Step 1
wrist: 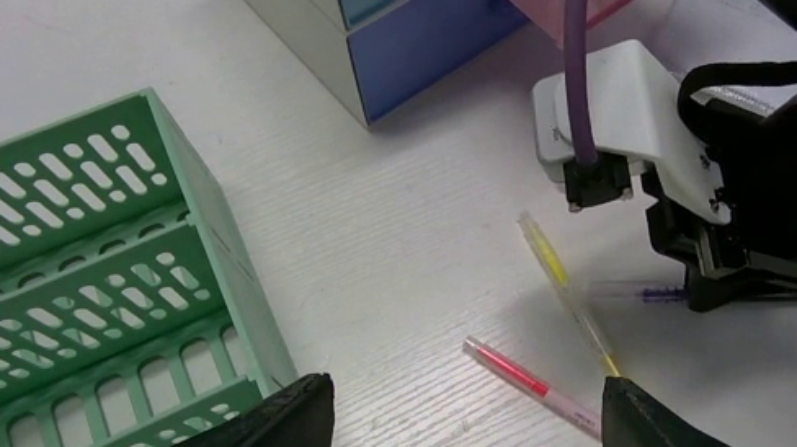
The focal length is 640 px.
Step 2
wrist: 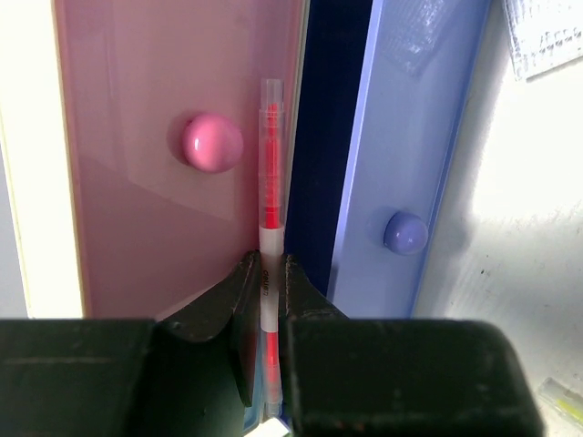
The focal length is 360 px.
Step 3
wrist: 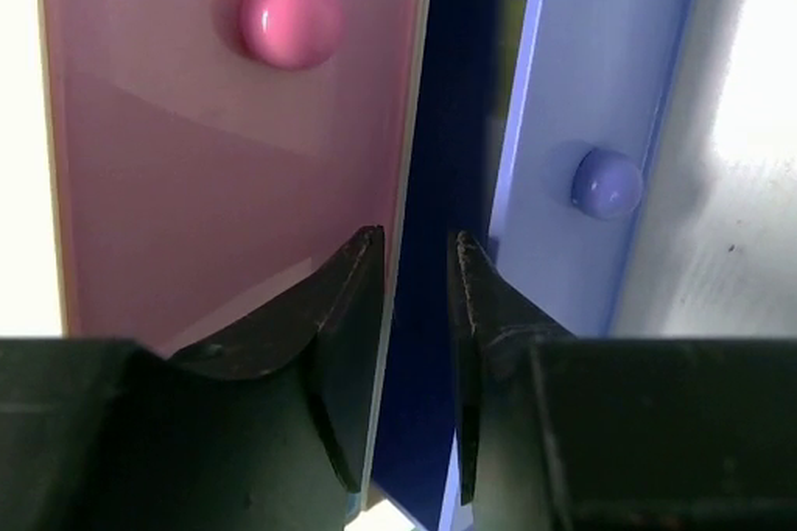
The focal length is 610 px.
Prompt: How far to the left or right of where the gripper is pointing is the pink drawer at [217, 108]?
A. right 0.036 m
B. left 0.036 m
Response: B

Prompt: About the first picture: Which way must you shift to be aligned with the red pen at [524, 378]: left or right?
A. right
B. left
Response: A

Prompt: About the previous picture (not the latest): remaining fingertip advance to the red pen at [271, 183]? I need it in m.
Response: 0.013 m

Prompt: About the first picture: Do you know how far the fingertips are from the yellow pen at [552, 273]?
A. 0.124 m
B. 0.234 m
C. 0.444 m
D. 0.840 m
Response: B

